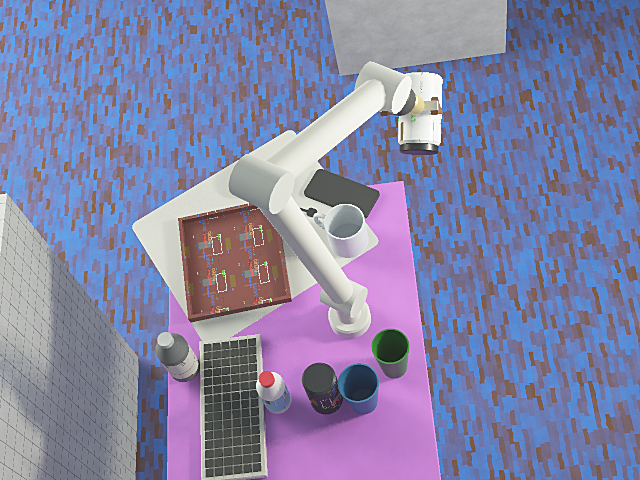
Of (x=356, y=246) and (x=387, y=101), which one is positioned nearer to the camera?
(x=387, y=101)

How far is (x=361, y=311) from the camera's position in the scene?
2039 millimetres

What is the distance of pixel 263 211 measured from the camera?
1486mm

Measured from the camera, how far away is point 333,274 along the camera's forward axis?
1.791m

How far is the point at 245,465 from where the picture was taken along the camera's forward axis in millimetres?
1936

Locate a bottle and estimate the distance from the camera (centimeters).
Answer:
(177, 356), 196.2 centimeters

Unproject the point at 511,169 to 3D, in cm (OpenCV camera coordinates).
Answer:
(60.8, -22.4, 314.5)

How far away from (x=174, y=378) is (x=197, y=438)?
13.8cm

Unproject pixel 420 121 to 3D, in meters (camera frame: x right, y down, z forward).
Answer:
(0.190, -0.224, 1.872)

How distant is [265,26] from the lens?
11.738 feet

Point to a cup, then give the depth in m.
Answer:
(359, 387), 1.984 m

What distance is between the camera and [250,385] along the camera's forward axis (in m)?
2.014

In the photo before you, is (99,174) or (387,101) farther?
(99,174)

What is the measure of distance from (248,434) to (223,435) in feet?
0.166

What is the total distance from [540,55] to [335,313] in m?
1.670

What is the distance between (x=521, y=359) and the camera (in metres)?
2.838

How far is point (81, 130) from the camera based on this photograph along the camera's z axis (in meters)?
3.468

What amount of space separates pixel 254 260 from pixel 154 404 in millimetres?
949

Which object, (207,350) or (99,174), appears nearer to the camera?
(207,350)
